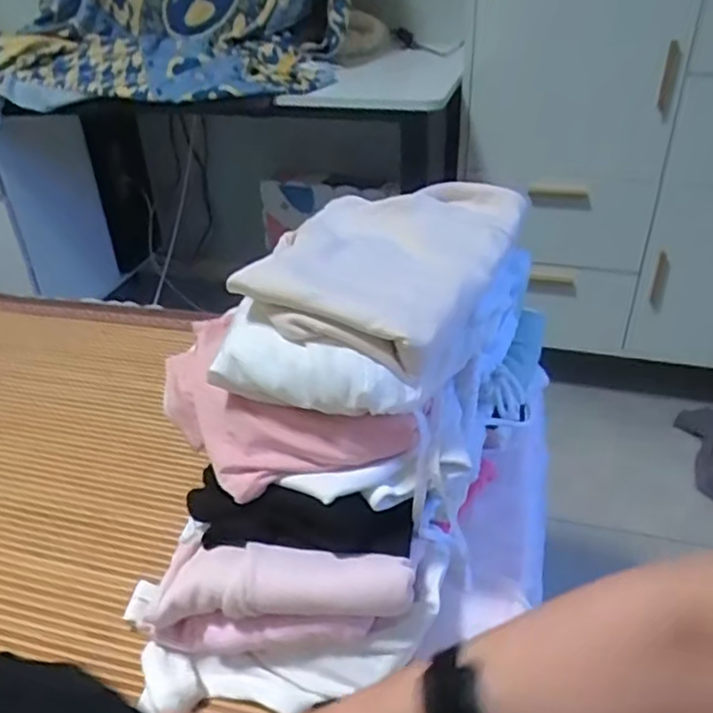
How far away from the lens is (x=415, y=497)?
1.754 feet

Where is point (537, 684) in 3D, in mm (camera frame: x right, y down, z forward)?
(94, 169, 345)

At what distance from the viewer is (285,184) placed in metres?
2.09

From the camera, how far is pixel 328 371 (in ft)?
1.62

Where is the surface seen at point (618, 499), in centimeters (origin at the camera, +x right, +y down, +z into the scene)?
(52.2, 28.6, 132.8)

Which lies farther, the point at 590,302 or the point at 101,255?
the point at 101,255

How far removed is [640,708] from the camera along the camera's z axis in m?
0.33

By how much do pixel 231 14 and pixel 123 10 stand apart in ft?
0.90

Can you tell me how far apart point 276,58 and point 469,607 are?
3.983 ft

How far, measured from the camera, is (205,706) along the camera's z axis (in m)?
0.53

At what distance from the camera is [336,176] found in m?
2.05

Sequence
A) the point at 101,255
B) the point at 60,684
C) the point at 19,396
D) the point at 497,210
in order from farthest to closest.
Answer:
the point at 101,255
the point at 19,396
the point at 497,210
the point at 60,684

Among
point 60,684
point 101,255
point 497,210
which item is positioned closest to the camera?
point 60,684

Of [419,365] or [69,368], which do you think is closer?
[419,365]

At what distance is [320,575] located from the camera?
509 millimetres

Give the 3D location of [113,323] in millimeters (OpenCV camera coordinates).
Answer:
(-370, -51, 1013)

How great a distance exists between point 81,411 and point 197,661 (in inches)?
16.14

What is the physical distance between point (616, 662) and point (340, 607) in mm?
216

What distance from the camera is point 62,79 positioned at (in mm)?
1438

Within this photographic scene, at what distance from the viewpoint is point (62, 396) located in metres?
0.87

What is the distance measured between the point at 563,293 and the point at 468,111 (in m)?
0.45

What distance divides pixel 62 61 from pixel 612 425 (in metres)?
1.51

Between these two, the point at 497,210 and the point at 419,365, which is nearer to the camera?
the point at 419,365
